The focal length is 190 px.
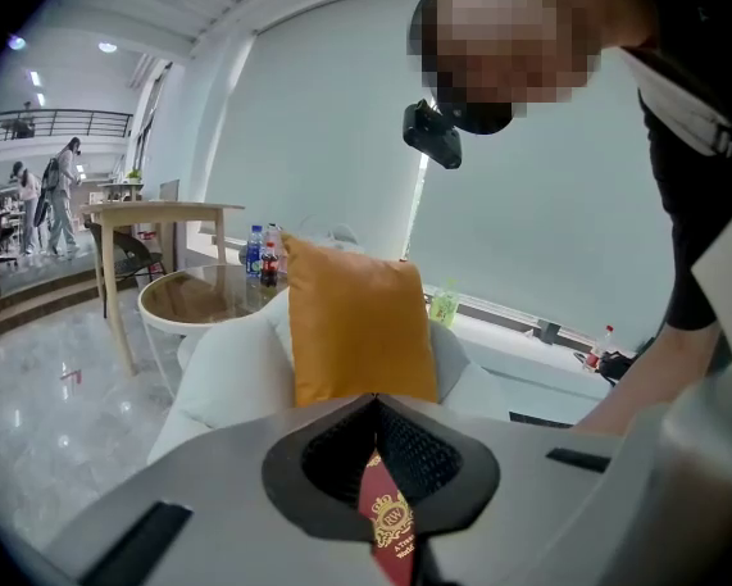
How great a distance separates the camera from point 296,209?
3.515 feet

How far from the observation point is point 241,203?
1208 millimetres

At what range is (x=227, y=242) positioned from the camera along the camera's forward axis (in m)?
1.396

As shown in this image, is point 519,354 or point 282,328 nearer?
point 282,328

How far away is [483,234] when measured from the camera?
745mm

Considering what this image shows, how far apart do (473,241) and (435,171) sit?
0.357m

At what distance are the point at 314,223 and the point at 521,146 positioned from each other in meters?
1.097

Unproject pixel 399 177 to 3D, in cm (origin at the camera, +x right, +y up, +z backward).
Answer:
(15.6, 54.9, -83.5)

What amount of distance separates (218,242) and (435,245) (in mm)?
1164

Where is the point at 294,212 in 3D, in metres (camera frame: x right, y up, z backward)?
(-0.431, 0.485, -1.080)

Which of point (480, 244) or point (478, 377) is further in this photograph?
point (480, 244)

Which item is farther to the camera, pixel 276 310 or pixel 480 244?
pixel 480 244

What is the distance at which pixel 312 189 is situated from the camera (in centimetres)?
100.4

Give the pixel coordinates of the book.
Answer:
(387, 531)

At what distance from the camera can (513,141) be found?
1.913 feet

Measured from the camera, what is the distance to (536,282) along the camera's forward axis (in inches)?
27.86

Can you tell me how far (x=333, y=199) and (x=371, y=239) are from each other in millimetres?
301

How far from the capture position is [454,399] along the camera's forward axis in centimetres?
51.0
